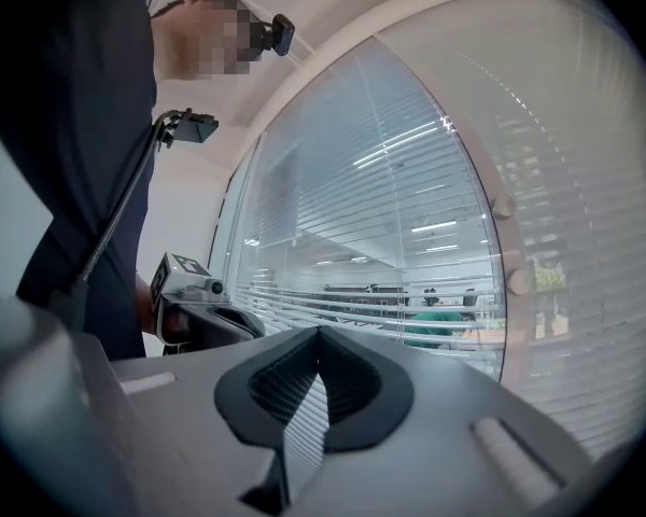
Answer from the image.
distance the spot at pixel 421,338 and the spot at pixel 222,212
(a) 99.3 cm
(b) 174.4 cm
(b)
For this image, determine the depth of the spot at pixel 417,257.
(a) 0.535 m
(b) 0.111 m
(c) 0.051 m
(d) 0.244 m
(d)
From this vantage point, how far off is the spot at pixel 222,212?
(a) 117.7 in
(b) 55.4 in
(b)
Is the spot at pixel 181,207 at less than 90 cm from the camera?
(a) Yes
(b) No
(b)
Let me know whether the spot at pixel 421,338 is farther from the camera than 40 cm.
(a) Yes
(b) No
(b)
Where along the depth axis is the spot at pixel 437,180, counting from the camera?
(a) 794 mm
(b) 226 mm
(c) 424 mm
(b)
